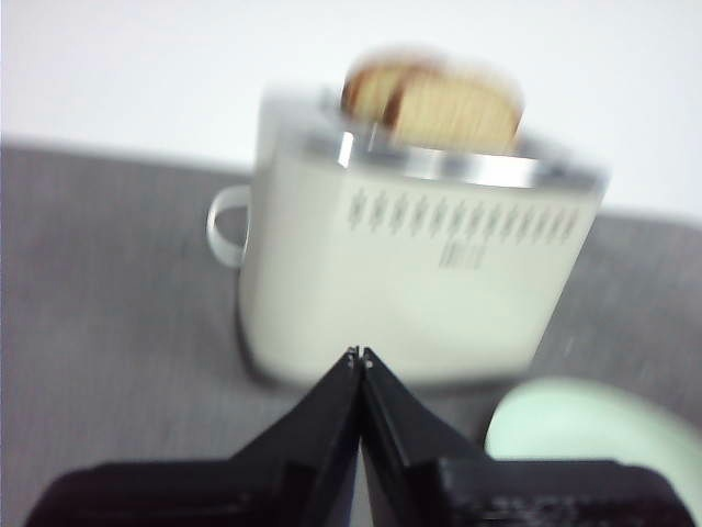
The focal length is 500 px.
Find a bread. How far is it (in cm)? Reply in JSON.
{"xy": [439, 104], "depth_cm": 33.2}
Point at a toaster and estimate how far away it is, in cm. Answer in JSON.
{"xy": [417, 264], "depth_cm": 32.5}
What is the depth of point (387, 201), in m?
0.298
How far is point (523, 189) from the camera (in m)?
0.321
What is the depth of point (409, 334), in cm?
35.3
